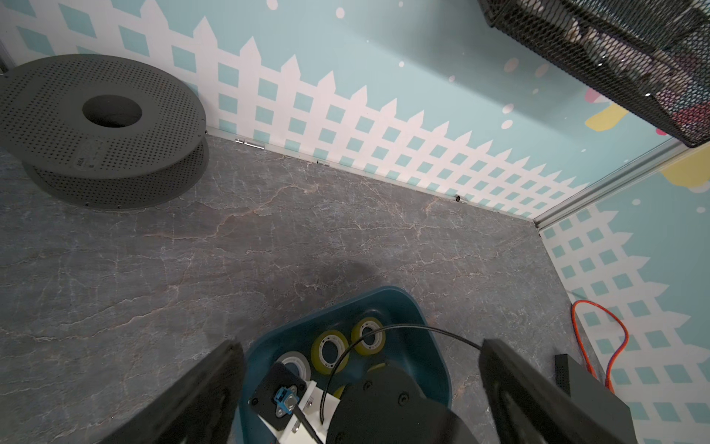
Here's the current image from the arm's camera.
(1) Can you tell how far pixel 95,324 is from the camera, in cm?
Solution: 26.0
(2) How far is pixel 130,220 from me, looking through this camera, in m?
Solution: 0.318
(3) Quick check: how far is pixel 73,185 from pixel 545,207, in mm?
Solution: 1017
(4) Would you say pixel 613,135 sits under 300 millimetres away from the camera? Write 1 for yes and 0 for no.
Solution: 0
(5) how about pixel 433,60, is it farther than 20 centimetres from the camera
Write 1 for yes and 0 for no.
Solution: 1
